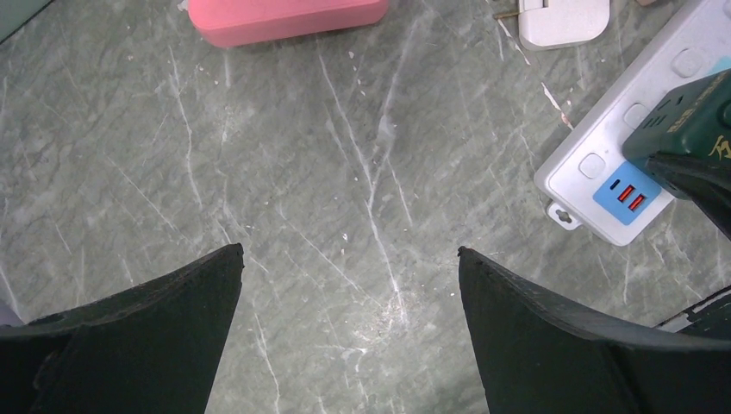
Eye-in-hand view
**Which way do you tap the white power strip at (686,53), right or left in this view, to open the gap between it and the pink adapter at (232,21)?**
Right.

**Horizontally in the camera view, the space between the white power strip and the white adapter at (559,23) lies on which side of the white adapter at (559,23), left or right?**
Right.

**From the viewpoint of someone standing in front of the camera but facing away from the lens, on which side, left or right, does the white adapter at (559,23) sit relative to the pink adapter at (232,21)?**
Right.

